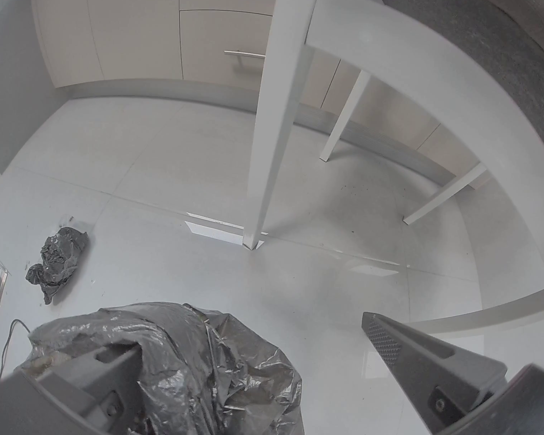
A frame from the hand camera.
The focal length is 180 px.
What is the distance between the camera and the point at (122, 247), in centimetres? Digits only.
32.3

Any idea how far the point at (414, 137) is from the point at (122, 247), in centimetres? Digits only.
88.1

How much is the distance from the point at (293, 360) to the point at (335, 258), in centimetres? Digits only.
23.2

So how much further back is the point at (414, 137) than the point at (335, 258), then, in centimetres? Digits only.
9.6

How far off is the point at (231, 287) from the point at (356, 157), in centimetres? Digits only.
58.0

